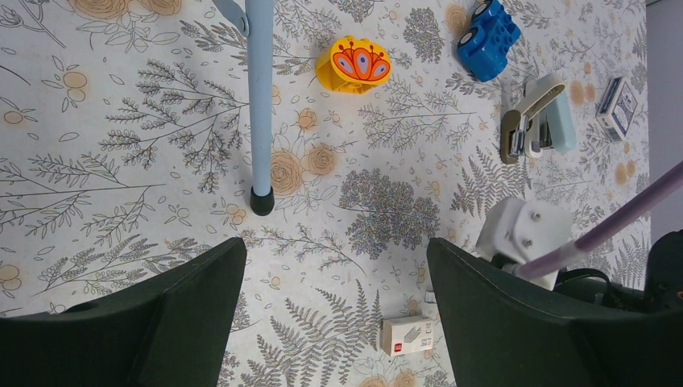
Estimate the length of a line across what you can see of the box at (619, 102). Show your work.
Real span: about 9.2 cm
Opposite edges: (607, 135), (627, 83)
Span in the image = sqrt((627 - 607)^2 + (135 - 83)^2) = 56 px
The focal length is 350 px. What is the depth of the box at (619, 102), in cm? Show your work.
Distance = focal length * real span / span in the image = 350 * 9.2 / 56 = 57.5 cm
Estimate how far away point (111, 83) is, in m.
0.24
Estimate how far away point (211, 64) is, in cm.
27.6
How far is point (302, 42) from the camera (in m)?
0.31
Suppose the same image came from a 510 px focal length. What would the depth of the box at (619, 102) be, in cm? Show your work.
Distance = focal length * real span / span in the image = 510 * 9.2 / 56 = 83.8 cm
